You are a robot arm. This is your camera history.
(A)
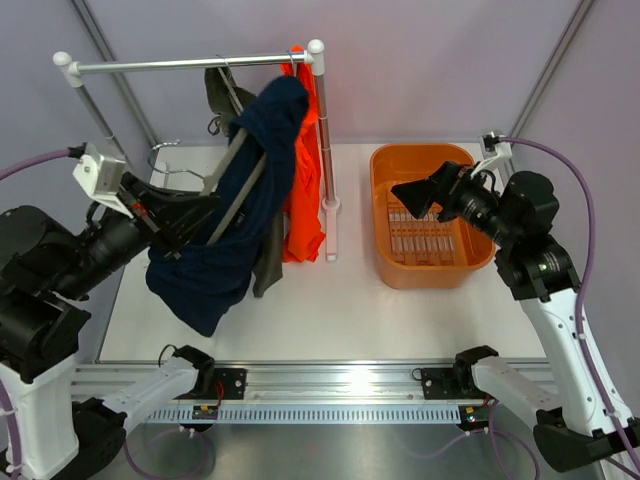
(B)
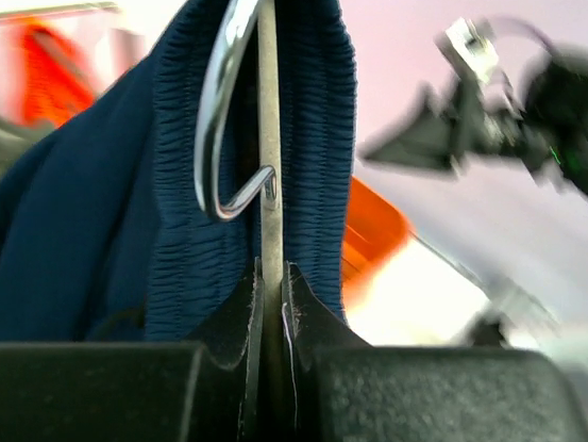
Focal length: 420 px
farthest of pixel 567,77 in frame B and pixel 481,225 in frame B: pixel 481,225 in frame B
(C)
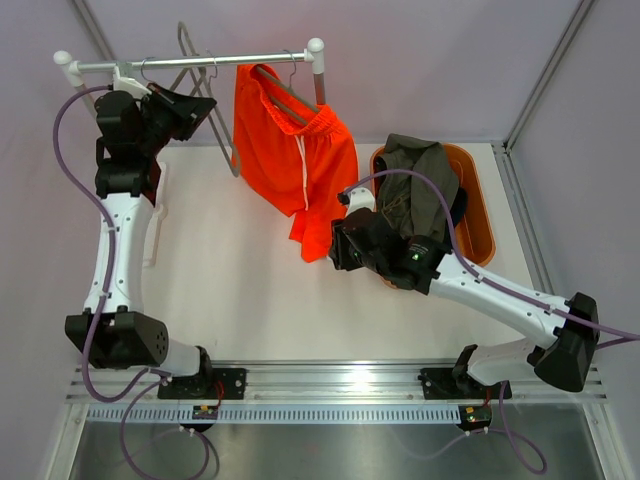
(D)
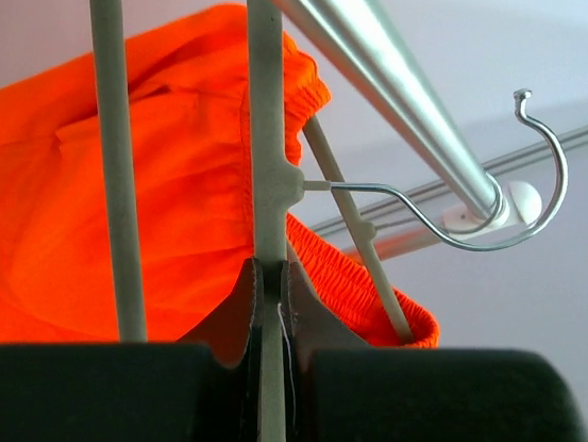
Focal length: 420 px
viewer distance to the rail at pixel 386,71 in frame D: 12 cm
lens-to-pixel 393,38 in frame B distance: 90 cm
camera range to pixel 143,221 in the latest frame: 32 cm
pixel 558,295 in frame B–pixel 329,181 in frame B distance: 90 cm
